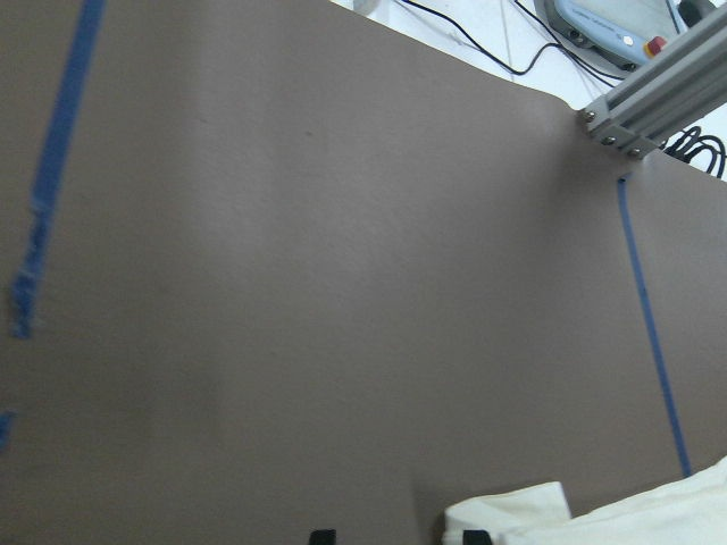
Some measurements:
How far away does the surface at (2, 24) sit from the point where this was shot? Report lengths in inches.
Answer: 9.8
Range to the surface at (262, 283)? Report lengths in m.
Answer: 0.263
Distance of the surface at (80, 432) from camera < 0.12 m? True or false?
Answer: False.
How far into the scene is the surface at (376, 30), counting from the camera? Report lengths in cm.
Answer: 37.4
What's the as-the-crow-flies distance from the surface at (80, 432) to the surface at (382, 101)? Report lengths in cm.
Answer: 25.9
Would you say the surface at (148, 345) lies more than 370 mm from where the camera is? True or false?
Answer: False.
